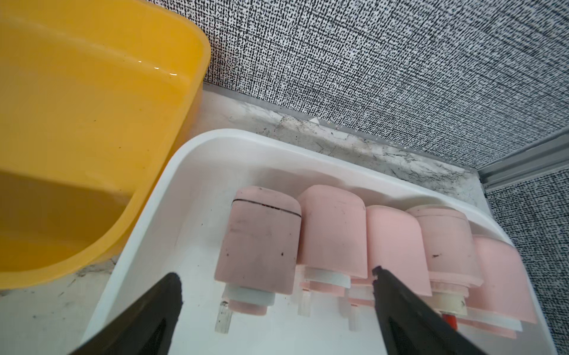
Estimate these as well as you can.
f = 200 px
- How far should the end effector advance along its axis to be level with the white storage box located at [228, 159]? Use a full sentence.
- The forward offset of the white storage box located at [228, 159] from the gripper's fingertips along the approach axis is 11.0 cm.
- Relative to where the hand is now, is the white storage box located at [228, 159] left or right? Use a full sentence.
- Measured against the claw, the white storage box located at [228, 159] lies left.
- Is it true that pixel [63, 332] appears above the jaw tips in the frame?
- No.
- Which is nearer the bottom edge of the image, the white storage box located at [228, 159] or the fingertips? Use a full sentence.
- The fingertips are nearer the bottom of the image than the white storage box located at [228, 159].
